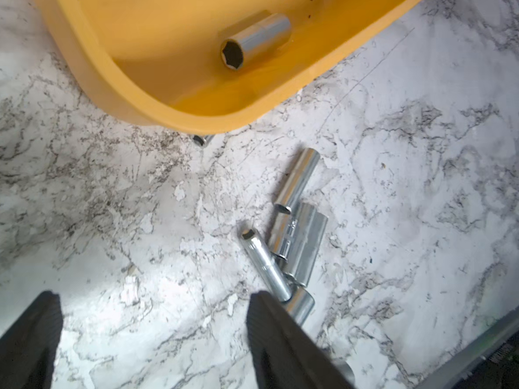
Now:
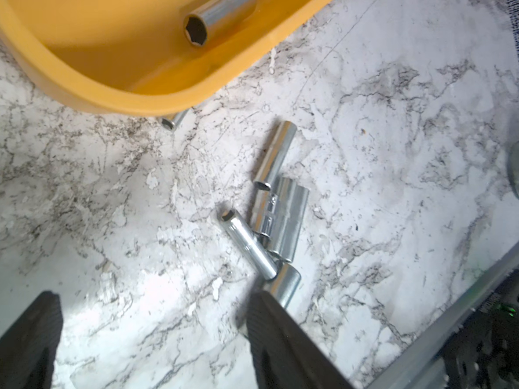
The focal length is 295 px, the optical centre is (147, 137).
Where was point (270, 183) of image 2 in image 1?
[291, 207]
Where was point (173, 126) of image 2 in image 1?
[204, 143]
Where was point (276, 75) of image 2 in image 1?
[303, 103]
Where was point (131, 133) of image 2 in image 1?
[164, 145]
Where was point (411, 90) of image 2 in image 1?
[433, 130]
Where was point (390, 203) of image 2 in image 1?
[406, 240]
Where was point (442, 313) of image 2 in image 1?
[451, 357]
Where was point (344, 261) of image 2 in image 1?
[356, 292]
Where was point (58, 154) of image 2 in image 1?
[97, 158]
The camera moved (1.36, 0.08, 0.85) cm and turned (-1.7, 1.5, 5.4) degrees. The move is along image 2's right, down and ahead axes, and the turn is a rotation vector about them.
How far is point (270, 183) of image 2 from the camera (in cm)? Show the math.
In image 1: (291, 207)
Lens distortion: small
With the camera's turn undone = (291, 207) rotated by (1.7, -1.5, -5.4) degrees = (286, 184)
Disparity in x = 286 - 270 = 16 px
Pixels from centre = 286 - 147 = 139 px
Depth = (focal length * move right - pixels from centre * move ahead) / disparity = (295 * 1.36 - 139 * 0.85) / 16 = (401.2 - 118.15) / 16 = 283.05 / 16 = 17.7 cm
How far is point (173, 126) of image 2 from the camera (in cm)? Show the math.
In image 1: (204, 143)
Lens distortion: small
With the camera's turn undone = (204, 143) rotated by (1.7, -1.5, -5.4) degrees = (196, 129)
Disparity in x = 196 - 173 = 23 px
Pixels from centre = 196 - 147 = 49 px
Depth = (focal length * move right - pixels from centre * move ahead) / disparity = (295 * 1.36 - 49 * 0.85) / 23 = (401.2 - 41.65) / 23 = 359.55 / 23 = 15.6 cm
